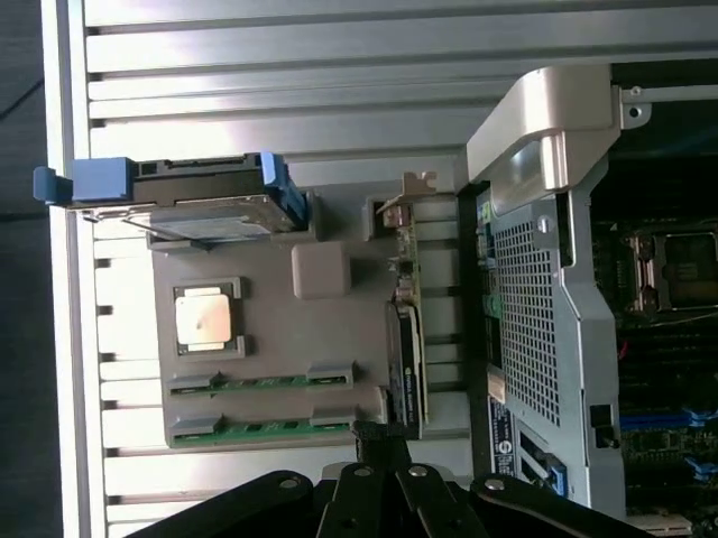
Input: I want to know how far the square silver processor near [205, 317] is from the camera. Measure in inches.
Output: 13.7
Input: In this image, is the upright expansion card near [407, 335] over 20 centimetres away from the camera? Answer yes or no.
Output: yes
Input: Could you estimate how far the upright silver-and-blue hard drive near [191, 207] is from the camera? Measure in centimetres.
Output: 22.5
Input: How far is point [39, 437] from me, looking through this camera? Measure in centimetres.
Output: 121.2
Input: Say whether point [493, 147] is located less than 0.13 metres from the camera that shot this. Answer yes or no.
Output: no
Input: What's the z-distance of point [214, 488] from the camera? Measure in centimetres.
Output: 36.7
